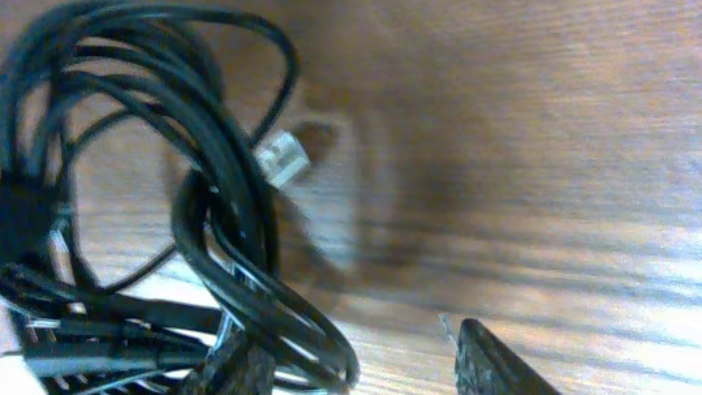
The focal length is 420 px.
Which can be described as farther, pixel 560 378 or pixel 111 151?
pixel 111 151

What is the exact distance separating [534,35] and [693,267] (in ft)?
0.20

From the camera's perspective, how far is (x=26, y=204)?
0.12 metres

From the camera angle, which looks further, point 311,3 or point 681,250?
point 311,3

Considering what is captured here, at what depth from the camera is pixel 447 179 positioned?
109 mm

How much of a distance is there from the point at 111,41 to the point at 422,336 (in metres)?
0.12

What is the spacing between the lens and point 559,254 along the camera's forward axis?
0.327 ft

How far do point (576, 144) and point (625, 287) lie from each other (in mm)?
35

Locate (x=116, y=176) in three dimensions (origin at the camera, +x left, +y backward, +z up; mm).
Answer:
(92, -170, 8)

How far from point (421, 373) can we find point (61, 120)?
126 millimetres

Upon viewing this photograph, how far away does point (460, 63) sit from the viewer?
101 millimetres

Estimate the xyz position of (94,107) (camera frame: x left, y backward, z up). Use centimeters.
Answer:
(10.0, -16.8, 3.5)

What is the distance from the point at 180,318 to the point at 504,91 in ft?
0.34

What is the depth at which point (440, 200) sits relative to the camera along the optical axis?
11.1cm

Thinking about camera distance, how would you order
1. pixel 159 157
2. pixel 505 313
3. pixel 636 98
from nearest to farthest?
pixel 636 98
pixel 505 313
pixel 159 157

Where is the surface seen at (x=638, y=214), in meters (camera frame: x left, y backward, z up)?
(-0.064, -0.090, -0.004)

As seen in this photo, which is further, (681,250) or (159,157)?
(159,157)

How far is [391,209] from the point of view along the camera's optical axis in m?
0.12

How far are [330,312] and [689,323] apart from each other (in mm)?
93

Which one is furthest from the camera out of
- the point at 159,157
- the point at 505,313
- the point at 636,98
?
the point at 159,157

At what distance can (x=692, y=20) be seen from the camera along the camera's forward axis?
79mm

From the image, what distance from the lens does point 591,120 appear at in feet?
0.30

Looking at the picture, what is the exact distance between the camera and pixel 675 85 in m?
0.08
